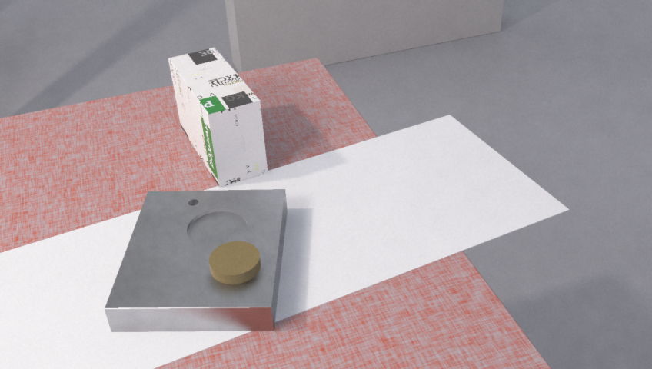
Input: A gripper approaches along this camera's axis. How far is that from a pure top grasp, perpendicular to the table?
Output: 54 degrees
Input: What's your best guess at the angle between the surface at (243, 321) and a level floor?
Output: 90 degrees
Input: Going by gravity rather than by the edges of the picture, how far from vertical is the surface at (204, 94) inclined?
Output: 90 degrees
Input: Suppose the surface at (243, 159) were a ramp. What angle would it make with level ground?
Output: 90 degrees
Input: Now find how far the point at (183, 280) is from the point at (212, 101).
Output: 8in
